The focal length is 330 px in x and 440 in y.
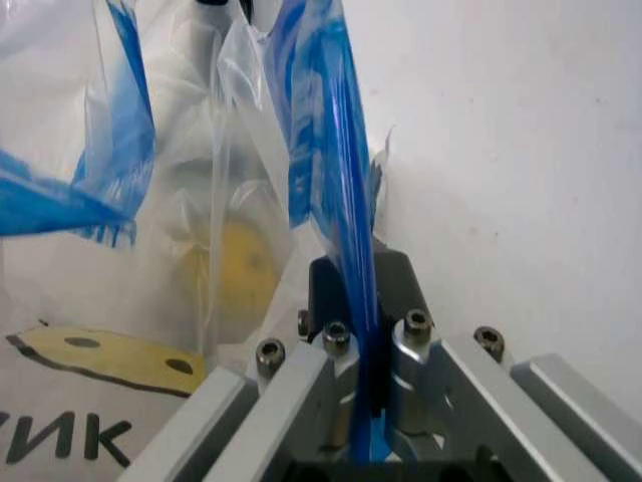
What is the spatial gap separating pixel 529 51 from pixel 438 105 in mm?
68

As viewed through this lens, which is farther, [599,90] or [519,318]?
[519,318]

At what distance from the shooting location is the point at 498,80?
0.250m

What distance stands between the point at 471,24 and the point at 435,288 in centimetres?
16.7

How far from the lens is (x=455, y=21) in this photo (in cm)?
24.9

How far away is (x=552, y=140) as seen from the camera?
24.9 cm

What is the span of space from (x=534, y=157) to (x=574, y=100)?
38mm

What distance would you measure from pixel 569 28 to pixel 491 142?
0.074m

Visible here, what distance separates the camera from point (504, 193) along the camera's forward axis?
268 mm

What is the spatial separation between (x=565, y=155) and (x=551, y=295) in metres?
0.089

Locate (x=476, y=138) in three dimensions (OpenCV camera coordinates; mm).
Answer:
(129, -65, 264)

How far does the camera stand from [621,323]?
0.869 feet

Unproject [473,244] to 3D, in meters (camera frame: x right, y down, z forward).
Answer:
(0.136, 0.000, 0.284)

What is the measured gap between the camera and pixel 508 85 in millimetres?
249

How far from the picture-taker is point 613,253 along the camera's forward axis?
254mm

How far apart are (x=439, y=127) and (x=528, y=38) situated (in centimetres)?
7.5

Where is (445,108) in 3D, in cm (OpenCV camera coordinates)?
(10.4, -8.3, 26.6)

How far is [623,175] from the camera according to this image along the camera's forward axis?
24.0 centimetres

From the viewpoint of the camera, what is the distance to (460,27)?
0.817ft
